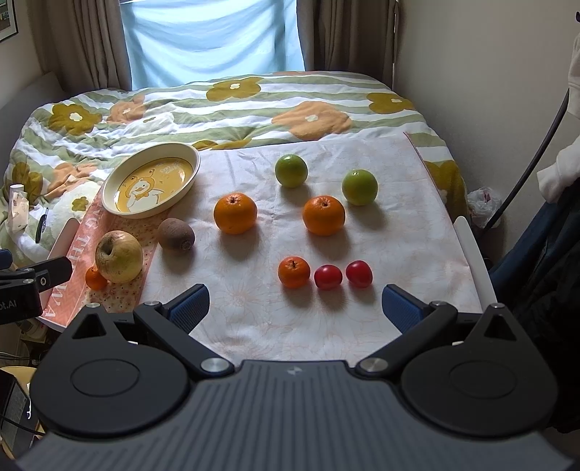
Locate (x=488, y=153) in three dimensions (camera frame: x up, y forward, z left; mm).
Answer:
(254, 779, -716)

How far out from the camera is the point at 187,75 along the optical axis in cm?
146.7

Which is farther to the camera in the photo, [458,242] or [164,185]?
[164,185]

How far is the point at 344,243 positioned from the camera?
0.367 metres

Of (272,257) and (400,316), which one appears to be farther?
(272,257)

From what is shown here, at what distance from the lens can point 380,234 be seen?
14.77 inches

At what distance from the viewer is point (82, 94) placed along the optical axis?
3.611 feet

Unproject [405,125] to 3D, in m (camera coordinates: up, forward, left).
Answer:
(0.351, 0.871, -0.403)

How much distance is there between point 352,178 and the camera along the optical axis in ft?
1.279

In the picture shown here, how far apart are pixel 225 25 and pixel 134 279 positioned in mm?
1600

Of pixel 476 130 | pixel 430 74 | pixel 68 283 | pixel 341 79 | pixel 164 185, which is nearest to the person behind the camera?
pixel 68 283

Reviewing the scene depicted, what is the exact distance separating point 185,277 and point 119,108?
4.301 ft

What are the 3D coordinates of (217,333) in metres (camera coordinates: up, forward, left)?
(-0.127, 0.283, 0.086)

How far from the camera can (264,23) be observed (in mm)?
1308

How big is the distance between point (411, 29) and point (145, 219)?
4.810ft

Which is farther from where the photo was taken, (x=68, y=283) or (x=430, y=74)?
(x=430, y=74)

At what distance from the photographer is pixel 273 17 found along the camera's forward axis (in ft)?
4.212

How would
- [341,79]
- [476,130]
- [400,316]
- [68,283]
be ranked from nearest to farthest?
1. [400,316]
2. [68,283]
3. [476,130]
4. [341,79]

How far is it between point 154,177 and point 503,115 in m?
1.030

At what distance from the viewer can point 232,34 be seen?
1.329 m

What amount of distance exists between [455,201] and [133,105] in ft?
4.911

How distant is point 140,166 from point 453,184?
2.693 ft

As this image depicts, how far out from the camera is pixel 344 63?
1415 millimetres
